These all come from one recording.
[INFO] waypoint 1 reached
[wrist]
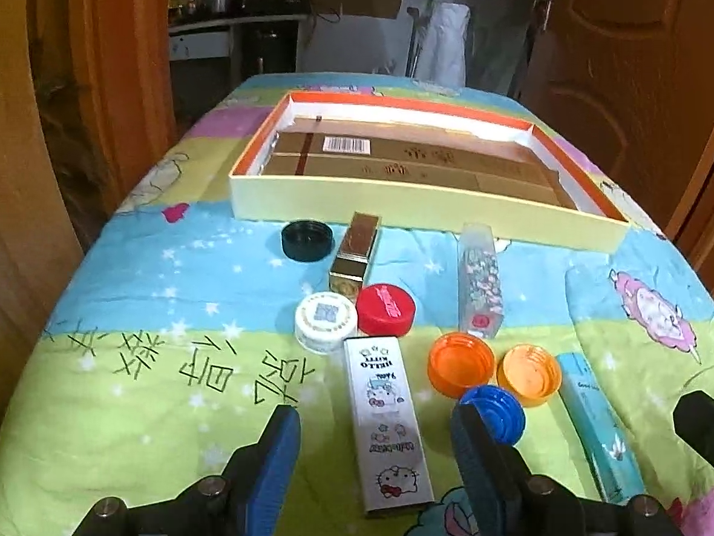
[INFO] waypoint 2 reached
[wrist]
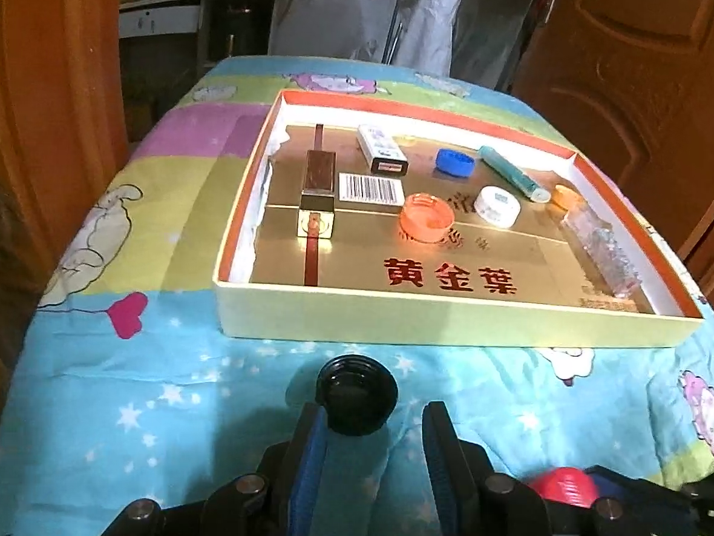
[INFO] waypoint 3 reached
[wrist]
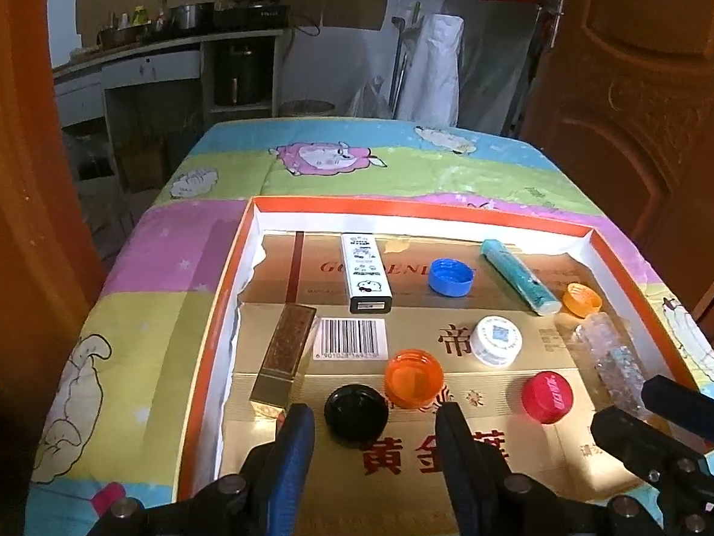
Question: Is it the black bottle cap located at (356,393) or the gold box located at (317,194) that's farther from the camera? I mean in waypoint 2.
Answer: gold box

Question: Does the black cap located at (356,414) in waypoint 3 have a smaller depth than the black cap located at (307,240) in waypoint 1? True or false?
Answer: True.

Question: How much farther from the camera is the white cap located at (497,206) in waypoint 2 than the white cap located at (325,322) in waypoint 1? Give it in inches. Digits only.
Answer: 2.2

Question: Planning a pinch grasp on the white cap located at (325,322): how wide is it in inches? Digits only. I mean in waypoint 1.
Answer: 1.2

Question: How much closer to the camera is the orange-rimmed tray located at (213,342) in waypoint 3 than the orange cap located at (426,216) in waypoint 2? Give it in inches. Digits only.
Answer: 1.4

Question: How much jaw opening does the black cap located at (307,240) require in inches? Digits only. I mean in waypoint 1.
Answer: 1.2

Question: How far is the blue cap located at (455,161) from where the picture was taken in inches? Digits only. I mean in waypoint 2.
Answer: 10.1

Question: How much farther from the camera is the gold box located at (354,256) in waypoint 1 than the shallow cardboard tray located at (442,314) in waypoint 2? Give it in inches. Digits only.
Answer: 2.0

